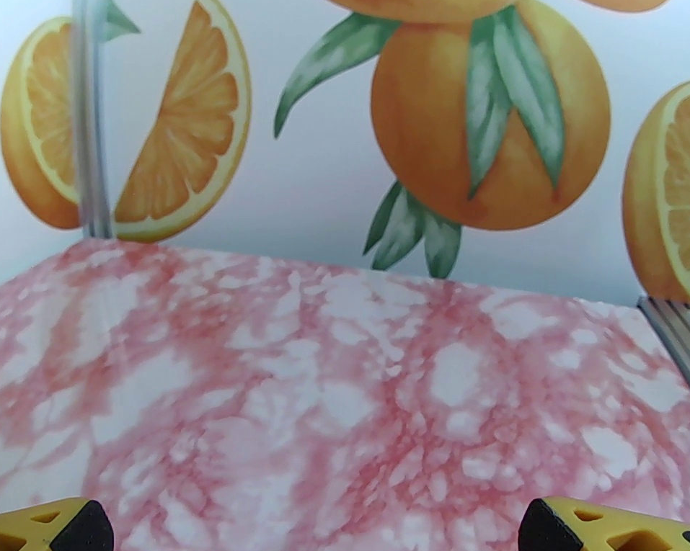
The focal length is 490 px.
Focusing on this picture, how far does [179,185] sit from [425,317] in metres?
0.361

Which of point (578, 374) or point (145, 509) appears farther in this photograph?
point (578, 374)

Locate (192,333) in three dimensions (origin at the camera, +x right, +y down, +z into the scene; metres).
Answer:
(-0.124, 0.047, 0.381)

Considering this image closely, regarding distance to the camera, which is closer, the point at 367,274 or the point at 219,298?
the point at 219,298

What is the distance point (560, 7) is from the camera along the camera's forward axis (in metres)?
0.420

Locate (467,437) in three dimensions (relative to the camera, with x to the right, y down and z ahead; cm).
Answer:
(7.7, 9.9, 28.3)

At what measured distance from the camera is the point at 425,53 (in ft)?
1.561

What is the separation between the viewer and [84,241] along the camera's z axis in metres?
0.578

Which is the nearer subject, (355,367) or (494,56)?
(355,367)

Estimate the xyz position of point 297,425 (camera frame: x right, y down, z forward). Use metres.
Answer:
(-0.028, 0.091, 0.287)

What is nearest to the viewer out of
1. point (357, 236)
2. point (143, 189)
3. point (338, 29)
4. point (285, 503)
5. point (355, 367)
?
point (285, 503)

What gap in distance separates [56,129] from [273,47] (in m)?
0.299

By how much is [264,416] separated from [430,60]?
15.52 inches

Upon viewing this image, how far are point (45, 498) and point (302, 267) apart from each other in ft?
1.199

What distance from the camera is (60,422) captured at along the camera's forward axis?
0.261 m

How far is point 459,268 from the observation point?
0.555m

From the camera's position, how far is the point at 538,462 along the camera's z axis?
0.854 ft

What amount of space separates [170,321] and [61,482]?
0.647ft

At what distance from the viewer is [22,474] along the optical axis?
21.3cm

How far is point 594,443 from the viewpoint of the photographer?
275mm

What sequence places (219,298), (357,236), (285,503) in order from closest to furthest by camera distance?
1. (285,503)
2. (219,298)
3. (357,236)

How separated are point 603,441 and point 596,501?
0.059 m

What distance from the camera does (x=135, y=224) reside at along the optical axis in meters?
0.627
